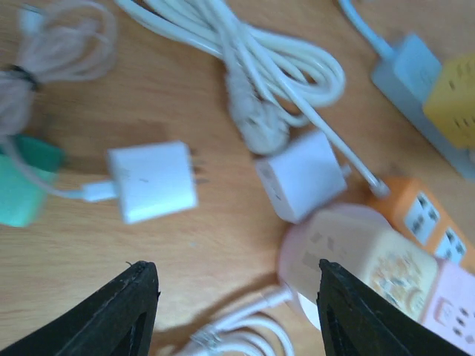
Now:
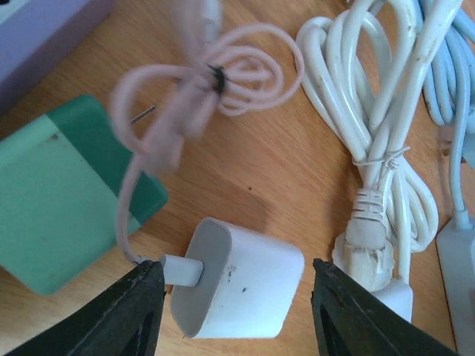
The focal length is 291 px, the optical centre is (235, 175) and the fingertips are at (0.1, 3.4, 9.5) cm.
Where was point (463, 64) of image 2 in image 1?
out of view
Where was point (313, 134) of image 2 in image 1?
[177, 57]
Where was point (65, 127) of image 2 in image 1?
out of view
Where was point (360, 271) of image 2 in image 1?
[253, 140]
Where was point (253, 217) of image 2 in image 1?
[155, 138]
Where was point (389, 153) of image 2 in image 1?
[230, 35]
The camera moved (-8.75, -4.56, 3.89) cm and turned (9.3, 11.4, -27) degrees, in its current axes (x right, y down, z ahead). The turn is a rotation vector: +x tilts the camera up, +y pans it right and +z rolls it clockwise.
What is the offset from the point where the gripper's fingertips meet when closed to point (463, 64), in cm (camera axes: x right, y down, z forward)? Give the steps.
In image 1: out of view, so can't triangulate
Depth ≈ 20.0 cm
Right of the camera ≈ 15.9 cm
Down from the camera ≈ -7.7 cm
From the fingertips = (right, down, depth) − fingertips = (15.9, -7.7, 20.0) − (0.1, 3.4, 9.5) = (15.8, -11.1, 10.5) cm
Between the fingers? no
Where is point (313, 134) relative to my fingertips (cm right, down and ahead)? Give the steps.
In image 1: (177, 57)
Lens distortion: small
Without the rotation = (177, 57) rotated by (-9.3, -11.4, 27) degrees = (171, 78)
Shift in x = 171 − 313 = -142 px
Pixels from centre = 171 − 235 = -64 px
Depth = (focal length × move right − pixels from centre × move ahead) / shift = (291 × (-8.75) − (-64) × 3.89) / (-142) = (-2546.25 − (-248.96)) / (-142) = -2297.29 / (-142) = 16.2 cm
Right of the camera = (x − centre x) × depth / focal length = (313 − 235) × 16.2 / 291 = 4.3 cm
Down from the camera = (y − centre y) × depth / focal length = (134 − 175) × 16.2 / 291 = -2.3 cm
From the fingertips = (right, down, depth) − fingertips = (4.3, -2.3, 16.2) − (0.1, 3.4, 9.5) = (4.2, -5.7, 6.7) cm
Between the fingers? no
